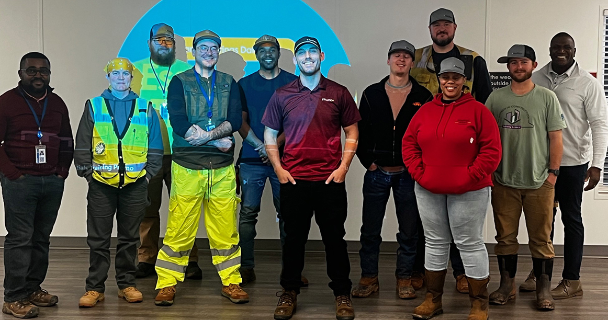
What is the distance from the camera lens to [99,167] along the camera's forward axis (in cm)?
345

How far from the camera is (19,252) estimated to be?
337cm

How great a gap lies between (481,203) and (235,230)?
63.7 inches

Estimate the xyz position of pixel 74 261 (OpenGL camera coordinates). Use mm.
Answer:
(-2055, -905, -4742)

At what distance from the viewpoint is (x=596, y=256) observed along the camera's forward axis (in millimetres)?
5012

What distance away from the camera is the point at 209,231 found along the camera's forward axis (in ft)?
11.9

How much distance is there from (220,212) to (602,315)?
2532 millimetres

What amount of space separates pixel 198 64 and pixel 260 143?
75 cm

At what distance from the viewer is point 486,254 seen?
3.21 metres

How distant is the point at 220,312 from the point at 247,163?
1169 millimetres

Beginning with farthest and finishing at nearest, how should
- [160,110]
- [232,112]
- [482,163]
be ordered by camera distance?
[160,110] > [232,112] > [482,163]

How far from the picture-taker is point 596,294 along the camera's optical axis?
380 cm

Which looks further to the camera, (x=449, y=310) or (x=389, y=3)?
(x=389, y=3)

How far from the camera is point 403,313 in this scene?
3381mm

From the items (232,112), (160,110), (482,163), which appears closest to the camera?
(482,163)

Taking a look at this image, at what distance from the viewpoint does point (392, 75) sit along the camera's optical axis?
369 cm

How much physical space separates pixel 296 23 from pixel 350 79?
2.34 ft

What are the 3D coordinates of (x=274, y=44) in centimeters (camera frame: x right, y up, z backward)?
(-23, 89, -407)

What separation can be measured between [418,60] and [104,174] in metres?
2.37

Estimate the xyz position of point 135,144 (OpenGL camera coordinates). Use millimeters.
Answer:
(-1110, 102, -3500)

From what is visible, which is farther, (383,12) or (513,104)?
(383,12)

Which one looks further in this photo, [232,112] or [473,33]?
[473,33]

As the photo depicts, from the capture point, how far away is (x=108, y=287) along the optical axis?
3916mm
